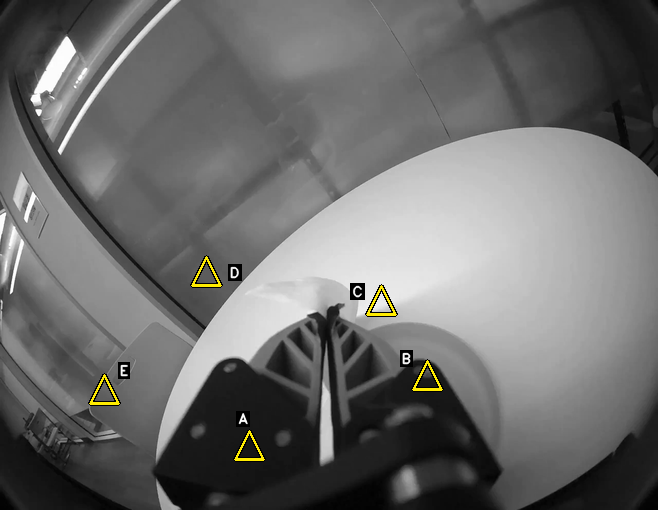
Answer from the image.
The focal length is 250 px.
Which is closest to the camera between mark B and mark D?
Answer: mark B
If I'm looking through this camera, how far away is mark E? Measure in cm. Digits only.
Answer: 66.7
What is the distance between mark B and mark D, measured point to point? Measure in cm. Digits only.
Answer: 117.1
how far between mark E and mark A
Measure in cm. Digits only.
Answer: 103.9
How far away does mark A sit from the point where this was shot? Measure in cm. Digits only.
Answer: 5.0
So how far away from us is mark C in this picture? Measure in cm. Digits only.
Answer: 31.6
